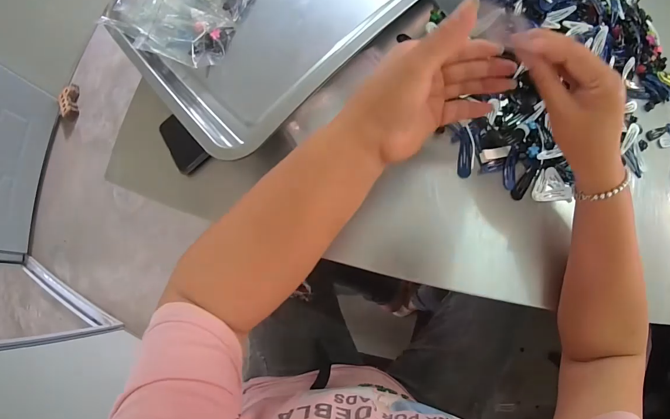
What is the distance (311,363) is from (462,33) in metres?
0.47

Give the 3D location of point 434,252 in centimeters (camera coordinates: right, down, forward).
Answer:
(9.8, 4.4, 34.6)

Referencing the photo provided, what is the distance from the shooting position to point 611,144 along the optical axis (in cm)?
21.0

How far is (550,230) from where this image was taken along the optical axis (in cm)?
33.1

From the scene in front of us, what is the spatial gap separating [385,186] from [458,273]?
0.12m

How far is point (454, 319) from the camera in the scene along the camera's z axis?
0.50m

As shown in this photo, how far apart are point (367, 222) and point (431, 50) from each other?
0.20 metres

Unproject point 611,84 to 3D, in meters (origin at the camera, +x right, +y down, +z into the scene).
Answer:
(0.193, -0.086, 0.187)

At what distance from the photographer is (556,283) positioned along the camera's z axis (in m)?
0.33

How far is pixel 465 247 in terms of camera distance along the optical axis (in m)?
0.34

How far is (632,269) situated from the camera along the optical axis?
23.0 cm

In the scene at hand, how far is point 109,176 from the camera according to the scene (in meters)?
0.42

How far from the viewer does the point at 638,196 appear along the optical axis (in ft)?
1.02

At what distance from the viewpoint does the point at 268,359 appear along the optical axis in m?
0.52

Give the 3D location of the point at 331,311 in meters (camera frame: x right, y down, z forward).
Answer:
(-0.008, 0.166, 0.571)

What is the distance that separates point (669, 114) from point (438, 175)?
0.36 m
